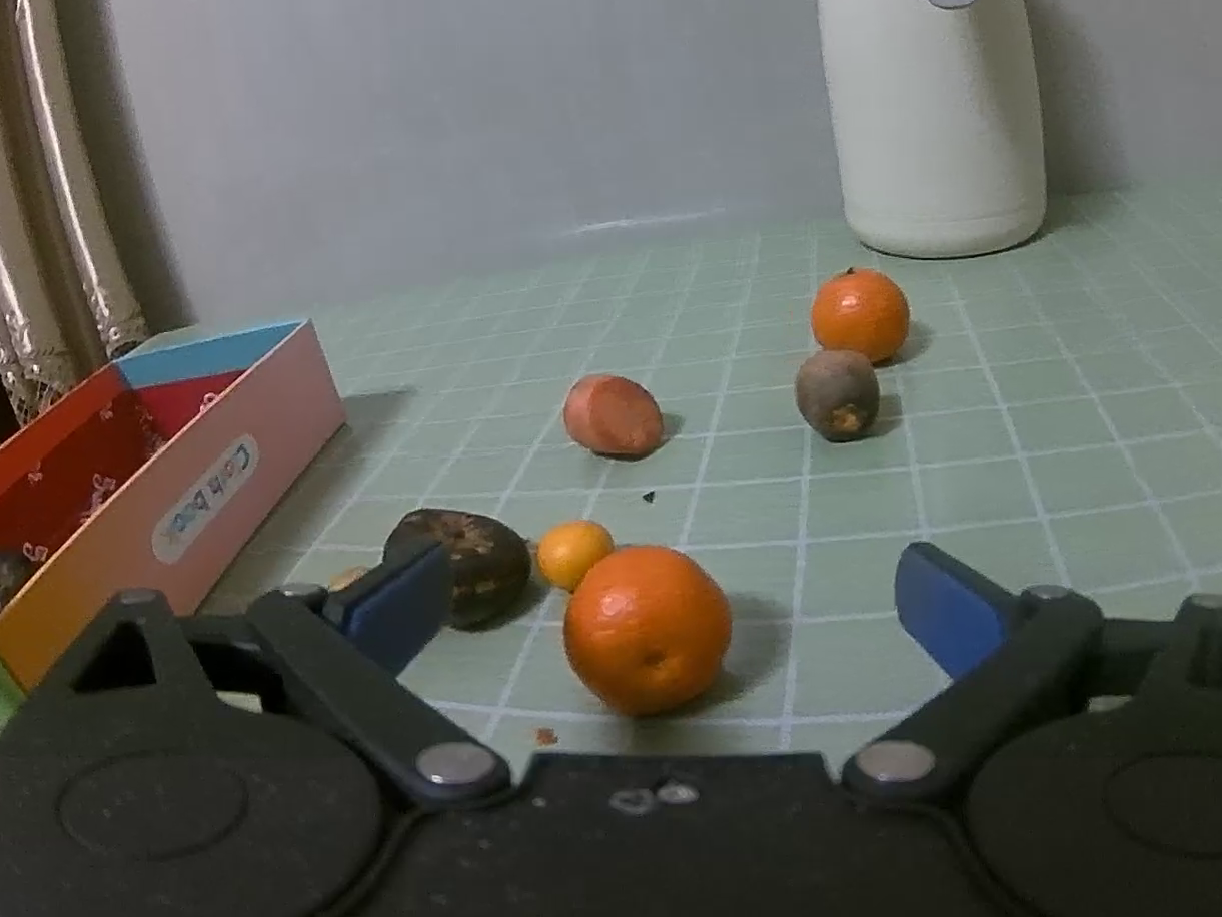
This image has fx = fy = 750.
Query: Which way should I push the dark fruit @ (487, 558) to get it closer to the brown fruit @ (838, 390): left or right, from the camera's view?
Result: right
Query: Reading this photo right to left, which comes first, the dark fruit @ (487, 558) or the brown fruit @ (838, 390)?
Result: the brown fruit
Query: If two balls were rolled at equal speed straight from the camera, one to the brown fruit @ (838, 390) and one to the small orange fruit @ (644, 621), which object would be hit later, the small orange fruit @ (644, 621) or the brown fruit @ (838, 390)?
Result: the brown fruit
